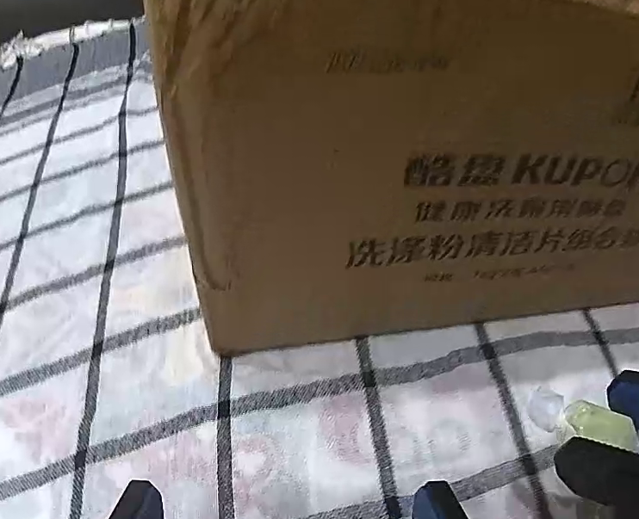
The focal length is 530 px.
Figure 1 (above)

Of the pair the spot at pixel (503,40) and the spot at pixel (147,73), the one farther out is the spot at pixel (147,73).
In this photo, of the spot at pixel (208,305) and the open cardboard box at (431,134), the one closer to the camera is the open cardboard box at (431,134).
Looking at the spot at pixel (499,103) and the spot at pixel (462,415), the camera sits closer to the spot at pixel (499,103).
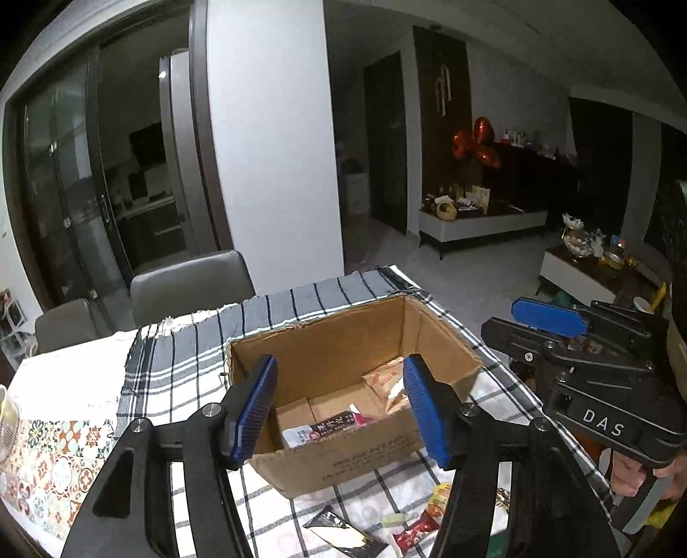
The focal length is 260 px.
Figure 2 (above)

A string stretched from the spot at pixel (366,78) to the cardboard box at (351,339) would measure 3557 mm.
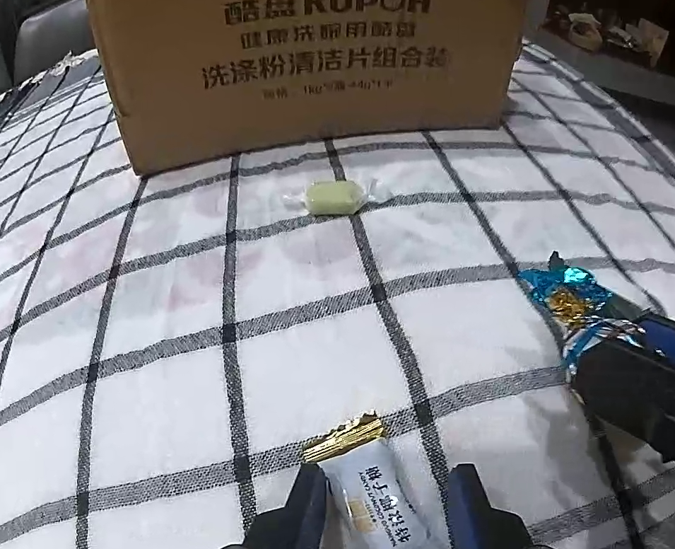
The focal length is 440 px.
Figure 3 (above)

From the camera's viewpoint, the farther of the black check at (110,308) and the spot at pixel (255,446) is the black check at (110,308).
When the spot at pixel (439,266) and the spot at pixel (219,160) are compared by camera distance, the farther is the spot at pixel (219,160).
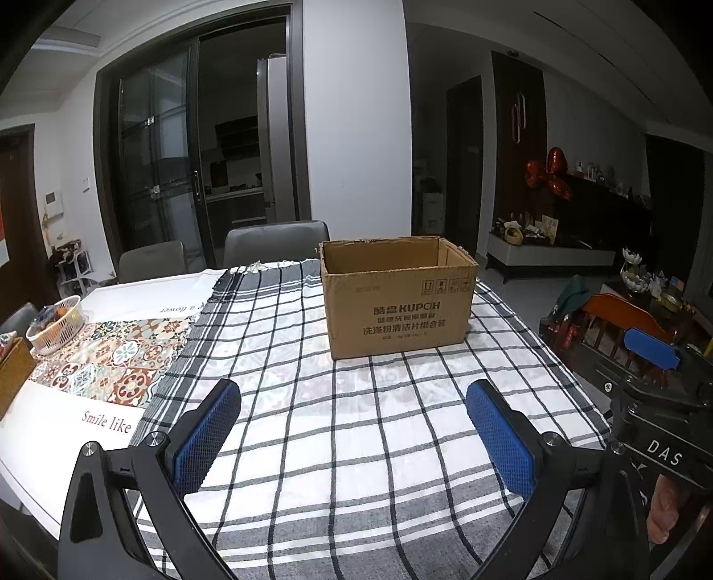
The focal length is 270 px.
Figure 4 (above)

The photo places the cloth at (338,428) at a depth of 323 mm.
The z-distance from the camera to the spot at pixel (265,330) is 519 mm.
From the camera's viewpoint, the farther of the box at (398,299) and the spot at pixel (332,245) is the spot at pixel (332,245).
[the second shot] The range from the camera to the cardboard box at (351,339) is 340 mm.
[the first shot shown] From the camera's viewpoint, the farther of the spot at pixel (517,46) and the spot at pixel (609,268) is the spot at pixel (609,268).
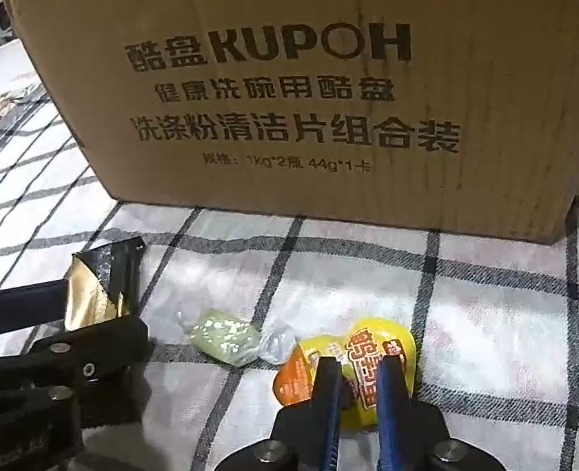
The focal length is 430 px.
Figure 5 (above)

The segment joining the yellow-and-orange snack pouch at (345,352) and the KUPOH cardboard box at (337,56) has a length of 91 mm.
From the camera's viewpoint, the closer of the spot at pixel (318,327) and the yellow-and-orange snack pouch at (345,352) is the yellow-and-orange snack pouch at (345,352).
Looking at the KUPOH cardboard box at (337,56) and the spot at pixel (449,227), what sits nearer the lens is the KUPOH cardboard box at (337,56).
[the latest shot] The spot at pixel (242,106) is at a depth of 150 mm.
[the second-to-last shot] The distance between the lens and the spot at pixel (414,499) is 231 mm.
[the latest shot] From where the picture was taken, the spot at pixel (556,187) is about 130 mm away.
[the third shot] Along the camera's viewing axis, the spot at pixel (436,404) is 140 mm out.
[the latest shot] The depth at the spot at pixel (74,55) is 151 mm.
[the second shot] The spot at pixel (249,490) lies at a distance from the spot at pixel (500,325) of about 338 mm.
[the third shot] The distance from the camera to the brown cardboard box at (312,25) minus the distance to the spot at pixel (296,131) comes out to -50 mm.
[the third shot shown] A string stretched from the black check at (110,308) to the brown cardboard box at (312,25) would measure 167 mm.
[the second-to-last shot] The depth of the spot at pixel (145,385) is 372 mm.
